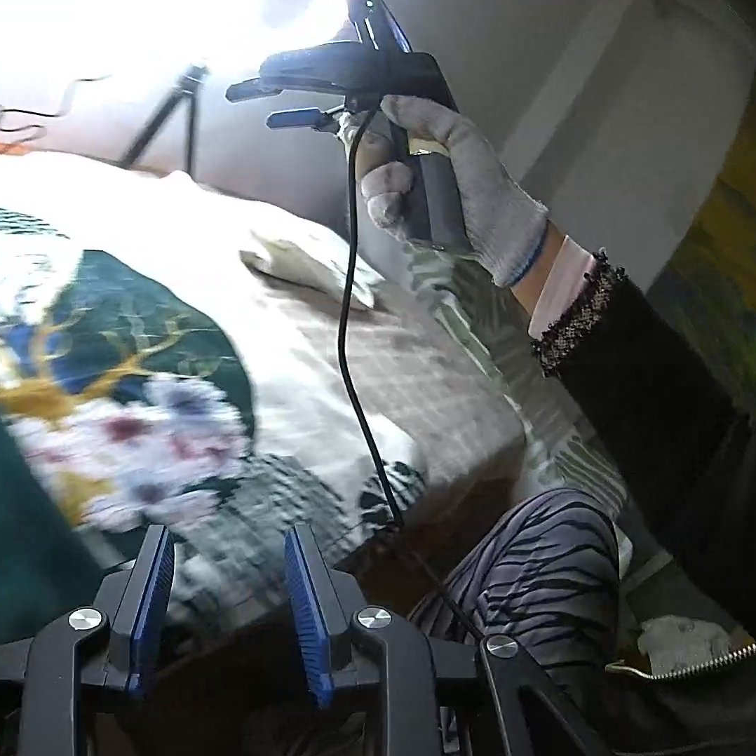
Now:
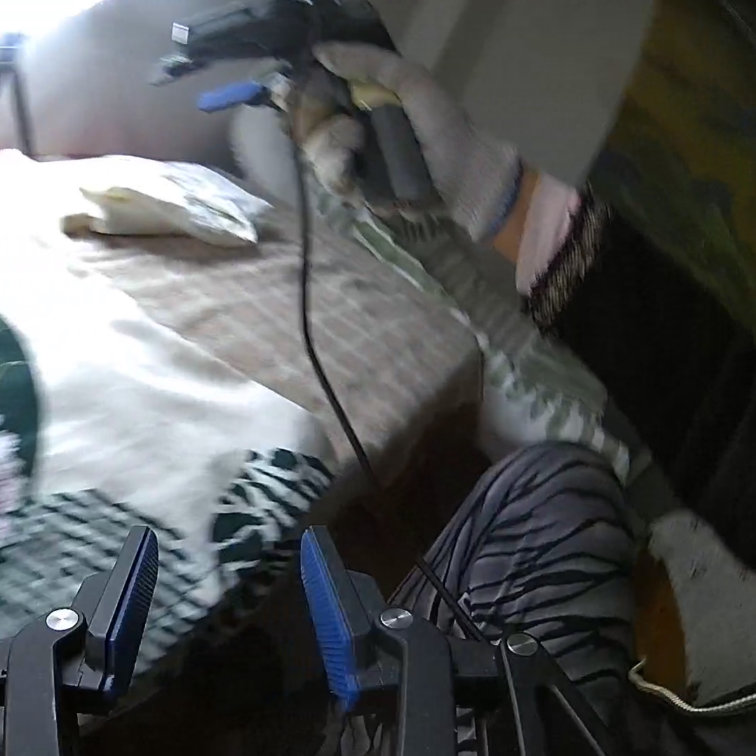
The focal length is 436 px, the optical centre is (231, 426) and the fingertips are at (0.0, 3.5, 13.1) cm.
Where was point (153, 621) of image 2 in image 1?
[326, 547]
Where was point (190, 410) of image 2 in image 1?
[345, 423]
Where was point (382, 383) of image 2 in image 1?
[454, 440]
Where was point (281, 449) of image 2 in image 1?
[400, 462]
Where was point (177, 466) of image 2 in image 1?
[340, 456]
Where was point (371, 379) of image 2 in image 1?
[447, 434]
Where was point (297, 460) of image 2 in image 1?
[409, 471]
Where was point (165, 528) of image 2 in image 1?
[333, 492]
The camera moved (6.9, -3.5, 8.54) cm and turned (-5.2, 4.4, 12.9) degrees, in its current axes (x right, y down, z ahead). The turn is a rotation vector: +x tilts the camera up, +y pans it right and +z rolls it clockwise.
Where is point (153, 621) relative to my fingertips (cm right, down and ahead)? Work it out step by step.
Match in image 1: (326, 547)
Lens distortion: too large to triangulate
Depth by eye ≈ 13.5 cm
Right of the camera ≈ -2.6 cm
Down from the camera ≈ 6.6 cm
From the fingertips = (right, down, depth) - fingertips = (-2.6, 6.6, 13.5) - (0.0, 3.5, 13.1) = (-2.6, 3.1, 0.4) cm
Is that point where the fingertips would close? no
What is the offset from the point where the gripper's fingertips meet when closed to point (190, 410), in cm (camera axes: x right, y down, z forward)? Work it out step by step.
Match in image 1: (345, 423)
Lens distortion: small
With the camera's turn undone = (345, 423) rotated by (5.2, -4.4, -12.9) degrees = (303, 363)
Disparity in x = 303 - 190 = 113 px
Pixels from centre = 303 - 231 = 72 px
Depth = (focal length × move right - pixels from centre × move ahead) / disparity = (436 × 6.9 - 72 × 8.54) / 113 = (3008.4 - 614.88) / 113 = 2393.52 / 113 = 21.2 cm
Right of the camera = (x - centre x) × depth / focal length = (190 - 231) × 21.2 / 436 = -2.0 cm
Down from the camera = (y - centre y) × depth / focal length = (410 - 426) × 21.2 / 436 = -0.8 cm
From the fingertips = (right, down, depth) - fingertips = (-2.0, -0.8, 21.2) - (0.0, 3.5, 13.1) = (-2.0, -4.3, 8.1) cm
Is that point where the fingertips would close? no
